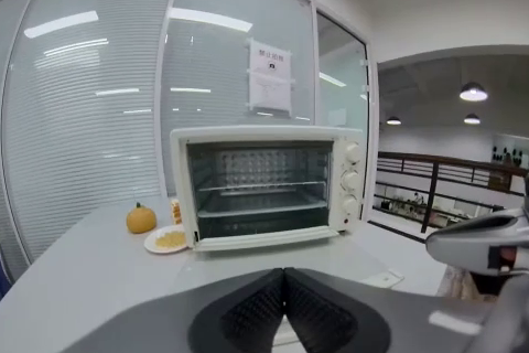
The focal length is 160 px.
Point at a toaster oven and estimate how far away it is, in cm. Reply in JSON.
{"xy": [250, 185], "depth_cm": 57.1}
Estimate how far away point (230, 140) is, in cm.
31.1
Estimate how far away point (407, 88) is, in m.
3.460
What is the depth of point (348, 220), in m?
0.397
